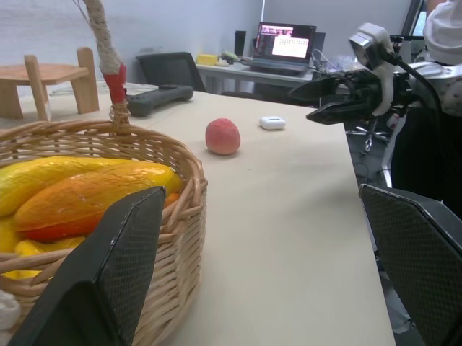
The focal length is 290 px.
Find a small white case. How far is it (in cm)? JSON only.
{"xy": [273, 123], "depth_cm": 63.0}
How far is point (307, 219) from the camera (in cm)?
34.3
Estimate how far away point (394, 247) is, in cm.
8.0
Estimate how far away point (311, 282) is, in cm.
25.9
